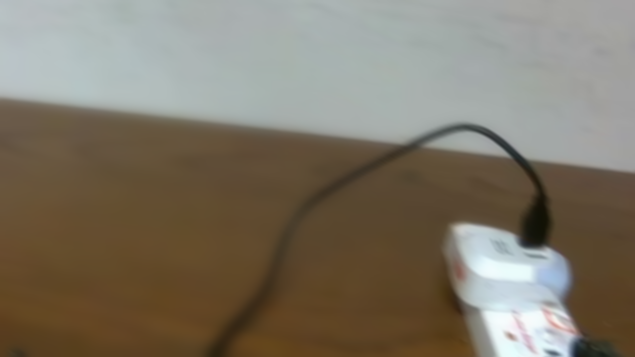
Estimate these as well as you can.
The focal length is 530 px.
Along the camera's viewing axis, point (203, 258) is 392 millimeters out.
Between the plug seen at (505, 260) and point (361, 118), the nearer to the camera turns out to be the plug seen at (505, 260).
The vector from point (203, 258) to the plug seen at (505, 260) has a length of 213 millimeters.
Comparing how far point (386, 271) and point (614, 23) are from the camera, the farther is point (614, 23).
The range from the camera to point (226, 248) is 406 millimeters.
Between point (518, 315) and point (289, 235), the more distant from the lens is point (289, 235).
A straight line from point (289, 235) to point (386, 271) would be 84 millimeters long.
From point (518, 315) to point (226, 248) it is 213 millimeters.
